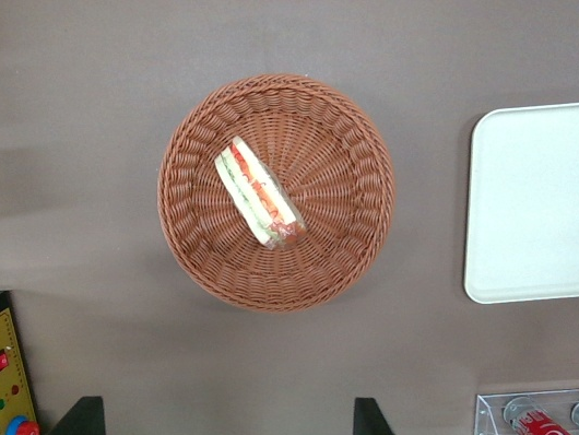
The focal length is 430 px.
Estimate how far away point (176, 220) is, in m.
0.54
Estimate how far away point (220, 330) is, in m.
0.63
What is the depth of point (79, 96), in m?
0.54
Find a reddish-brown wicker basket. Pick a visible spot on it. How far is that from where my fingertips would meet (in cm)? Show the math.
Where the fingertips would meet: pixel (232, 403), depth ≈ 16.3 cm
Reddish-brown wicker basket: pixel (325, 150), depth ≈ 54.7 cm
Forward = object depth - fingertip depth = 54.7 - 16.3 = 38.4 cm
Right of the fingertips ≈ 9.1 cm
Down from the fingertips ≈ -20.4 cm
Straight-line distance = √(forward² + right² + down²) = √(38.4² + 9.1² + (-20.4)²) = 44.4 cm
